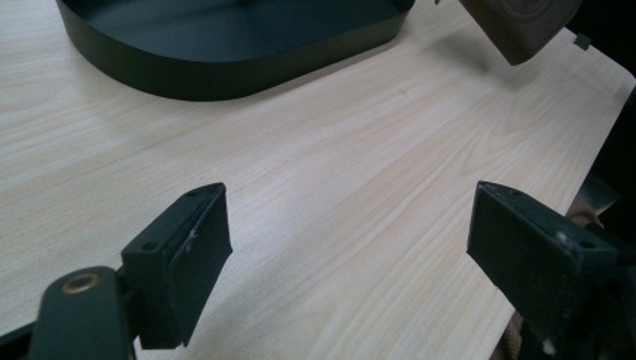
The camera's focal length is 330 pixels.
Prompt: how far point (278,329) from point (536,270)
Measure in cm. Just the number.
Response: 10.3

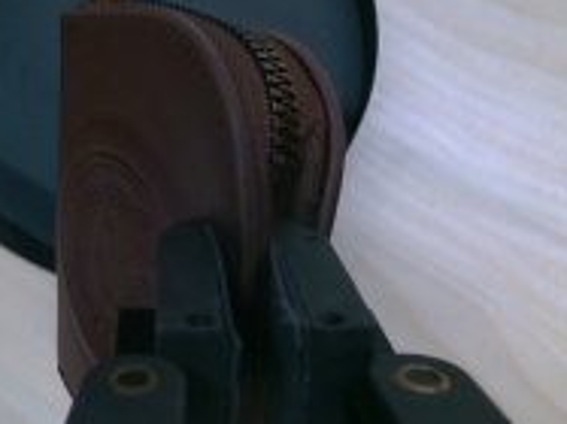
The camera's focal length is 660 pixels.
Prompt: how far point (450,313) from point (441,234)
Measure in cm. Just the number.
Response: 2.6

